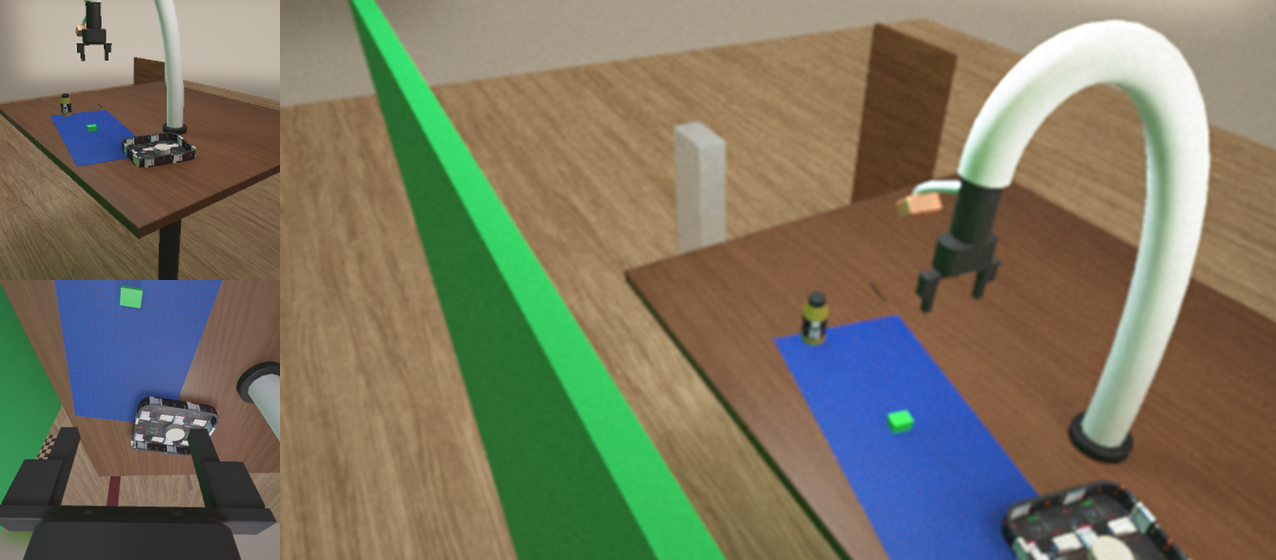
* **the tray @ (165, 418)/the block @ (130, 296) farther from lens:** The tray
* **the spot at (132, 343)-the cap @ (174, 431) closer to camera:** The spot at (132, 343)
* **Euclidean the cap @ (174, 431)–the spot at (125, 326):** 275 mm
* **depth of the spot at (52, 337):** 326 mm
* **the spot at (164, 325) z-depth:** 311 mm
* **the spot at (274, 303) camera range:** 289 mm
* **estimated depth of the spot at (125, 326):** 311 mm
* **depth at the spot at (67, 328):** 313 mm
